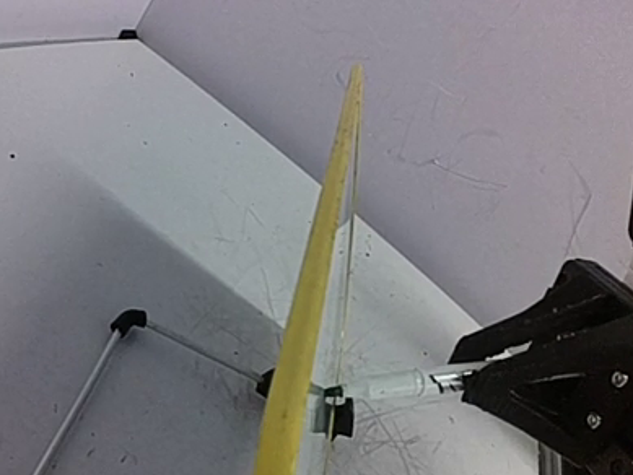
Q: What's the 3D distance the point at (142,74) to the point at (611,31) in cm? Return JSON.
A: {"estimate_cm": 56.1}
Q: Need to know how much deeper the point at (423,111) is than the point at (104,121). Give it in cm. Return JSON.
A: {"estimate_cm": 16.2}
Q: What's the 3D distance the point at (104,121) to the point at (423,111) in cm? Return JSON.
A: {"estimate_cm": 37.3}
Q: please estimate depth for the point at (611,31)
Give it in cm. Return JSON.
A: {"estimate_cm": 56.3}
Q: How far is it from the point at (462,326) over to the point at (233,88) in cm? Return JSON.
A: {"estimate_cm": 42.9}
